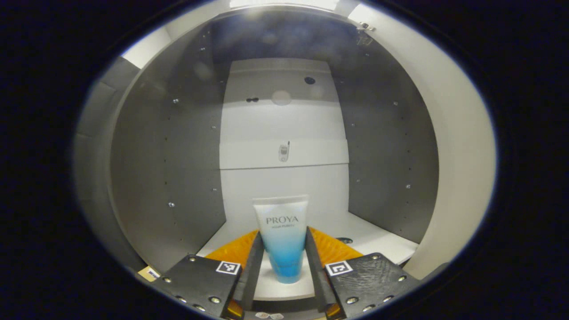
### Which is farther from the spot the photo was taken from, the white shelf seen at column 378, row 242 or the white-to-blue tube seen at column 283, row 231?
Of the white shelf seen at column 378, row 242 and the white-to-blue tube seen at column 283, row 231, the one farther from the camera is the white shelf.

### Is the white back panel seen at column 284, row 133 nearer than 0.23 m to the camera or not?
no

### depth check: pixel column 287, row 159 beyond pixel column 374, row 120?
yes

### Which one is farther, camera-wise: pixel column 180, row 174 or pixel column 202, row 86?
Comparing pixel column 202, row 86 and pixel column 180, row 174, the more distant object is pixel column 202, row 86.

### How far off is pixel column 372, row 226 from whoever took this picture? [m]
Pixel column 372, row 226 sits 0.251 m from the camera.

### Depth reading at pixel column 374, row 223? [m]
Pixel column 374, row 223 sits 0.257 m from the camera.

### Report the point-to-point distance between the white shelf seen at column 378, row 242 and the white-to-blue tube seen at column 283, row 231. [m]
The straight-line distance between the white shelf seen at column 378, row 242 and the white-to-blue tube seen at column 283, row 231 is 0.216 m.

### How far away does pixel column 338, row 201 sit from the point where this was shot? [m]
From the lens, pixel column 338, row 201 is about 0.381 m away.

